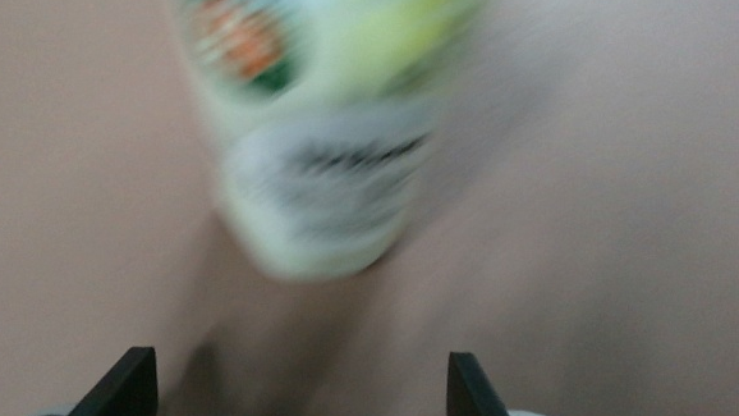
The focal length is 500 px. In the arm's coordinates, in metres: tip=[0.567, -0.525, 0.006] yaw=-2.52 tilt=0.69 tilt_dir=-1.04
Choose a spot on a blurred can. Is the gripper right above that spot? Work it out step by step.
Blurred can: pixel (330, 99)
Spot straight below the gripper: (302, 388)
Gap right in the image ≈ 0.004 m
Gap up in the image ≈ 0.031 m
Image right, in the arm's axes = (cos(yaw), sin(yaw)) = (cos(-2.52), sin(-2.52)) = (-0.813, -0.582)
Image up, in the arm's axes = (-sin(yaw), cos(yaw)) = (0.582, -0.813)
Move = gap right × image right + gap up × image up = 0.004 × (-0.813, -0.582) + 0.031 × (0.582, -0.813) = (0.015, -0.028) m
Target = tip + move = (0.567, -0.525) + (0.015, -0.028) = (0.582, -0.553) m
Distance to move = √(0.015² + (-0.028)²) = 0.032 m
Lined up (within 0.02 m)? 0.032 ≥ 0.02, so no
